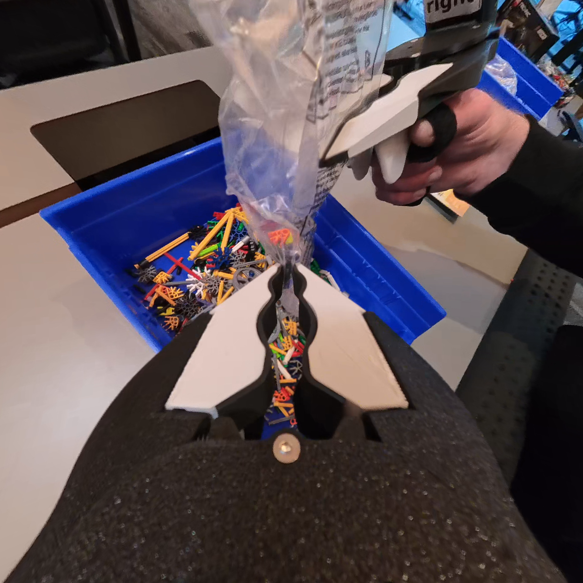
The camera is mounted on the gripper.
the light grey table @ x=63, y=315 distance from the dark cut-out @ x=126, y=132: 0.26 meters
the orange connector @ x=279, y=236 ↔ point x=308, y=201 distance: 0.02 meters
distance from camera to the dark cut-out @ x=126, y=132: 0.33 meters
